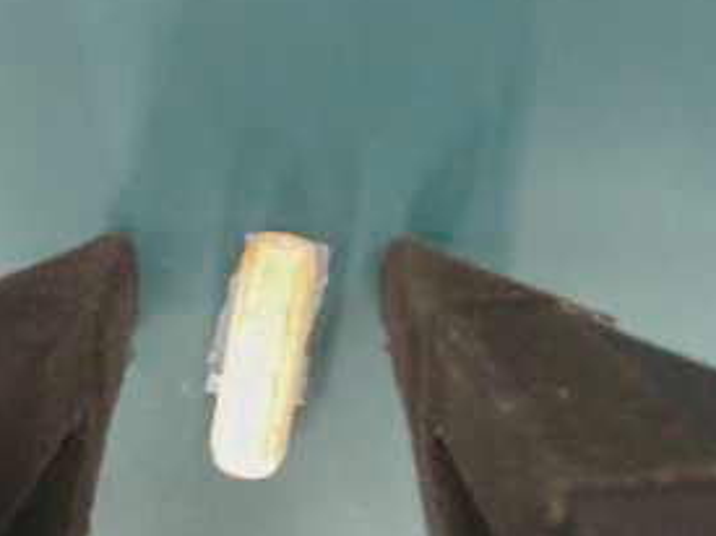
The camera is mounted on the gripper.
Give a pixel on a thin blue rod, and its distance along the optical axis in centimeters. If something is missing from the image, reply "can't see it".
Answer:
can't see it
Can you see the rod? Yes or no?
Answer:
Yes
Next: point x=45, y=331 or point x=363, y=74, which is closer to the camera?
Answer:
point x=45, y=331
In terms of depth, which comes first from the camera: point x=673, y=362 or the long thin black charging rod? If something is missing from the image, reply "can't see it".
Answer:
can't see it
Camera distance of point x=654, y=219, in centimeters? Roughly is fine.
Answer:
17
